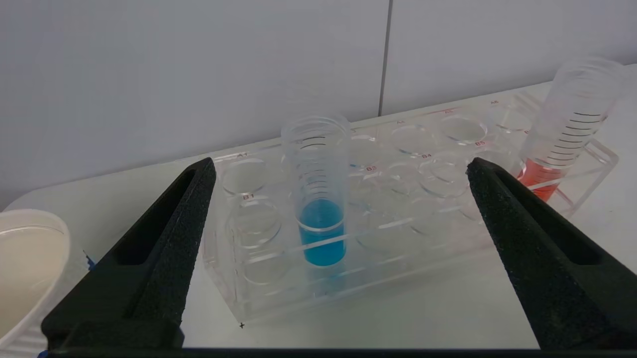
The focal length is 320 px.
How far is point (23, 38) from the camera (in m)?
0.225
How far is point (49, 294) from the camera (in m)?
0.140
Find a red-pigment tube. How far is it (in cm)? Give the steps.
Location: (563, 124)
Edges: (542, 105), (591, 138)
Size in the image = √((591 - 542)² + (138 - 105)²) = 59 px
Real size ≈ 3.0 cm
Distance from the camera = focal length · real size / size in the image = 320 · 3.0 / 59 = 16.3 cm
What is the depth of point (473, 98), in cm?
39.0
